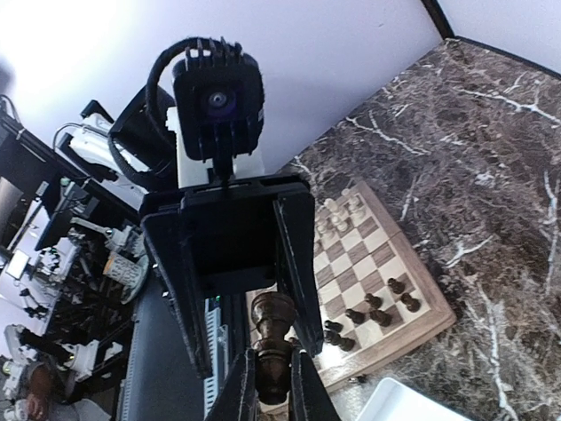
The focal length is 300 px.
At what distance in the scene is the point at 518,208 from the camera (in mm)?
308

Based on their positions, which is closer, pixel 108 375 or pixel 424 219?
pixel 424 219

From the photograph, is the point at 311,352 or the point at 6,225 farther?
the point at 6,225

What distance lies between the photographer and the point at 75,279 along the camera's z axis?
9.579 ft

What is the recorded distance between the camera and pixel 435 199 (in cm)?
41.3

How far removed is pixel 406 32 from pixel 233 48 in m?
0.744

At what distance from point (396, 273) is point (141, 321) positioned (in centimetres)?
77.9

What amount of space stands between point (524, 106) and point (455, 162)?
0.163 m

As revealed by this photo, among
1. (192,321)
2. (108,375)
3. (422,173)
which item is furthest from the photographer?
(108,375)

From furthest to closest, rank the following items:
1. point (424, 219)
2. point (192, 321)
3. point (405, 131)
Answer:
point (405, 131), point (424, 219), point (192, 321)

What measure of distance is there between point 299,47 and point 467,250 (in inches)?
22.28

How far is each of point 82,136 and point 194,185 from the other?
0.302 meters

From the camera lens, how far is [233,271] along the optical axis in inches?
6.98

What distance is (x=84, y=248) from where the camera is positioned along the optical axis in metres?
3.245

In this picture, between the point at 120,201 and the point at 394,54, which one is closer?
the point at 394,54

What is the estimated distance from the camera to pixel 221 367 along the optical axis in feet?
1.644

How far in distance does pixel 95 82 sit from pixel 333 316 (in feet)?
2.410

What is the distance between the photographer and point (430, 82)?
1.835 feet

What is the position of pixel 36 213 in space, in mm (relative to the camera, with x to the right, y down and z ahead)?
(-3201, 39, 3114)

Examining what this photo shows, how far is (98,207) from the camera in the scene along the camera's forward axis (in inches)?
37.31

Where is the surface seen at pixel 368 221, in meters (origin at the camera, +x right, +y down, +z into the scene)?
(0.133, 0.017, 0.447)

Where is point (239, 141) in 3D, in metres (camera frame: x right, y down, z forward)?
(-0.019, -0.032, 0.136)

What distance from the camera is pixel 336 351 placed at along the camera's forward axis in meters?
0.356
